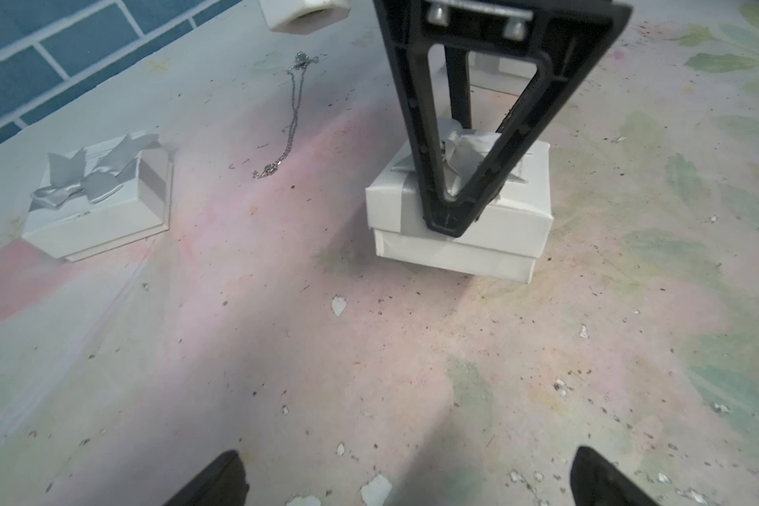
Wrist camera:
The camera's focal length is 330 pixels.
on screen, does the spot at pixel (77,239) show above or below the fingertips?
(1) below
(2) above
2
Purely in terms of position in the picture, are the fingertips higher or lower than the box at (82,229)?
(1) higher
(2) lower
2
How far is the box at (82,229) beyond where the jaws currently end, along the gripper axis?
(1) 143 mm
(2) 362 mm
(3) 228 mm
1
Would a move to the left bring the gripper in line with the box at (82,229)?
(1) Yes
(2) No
1
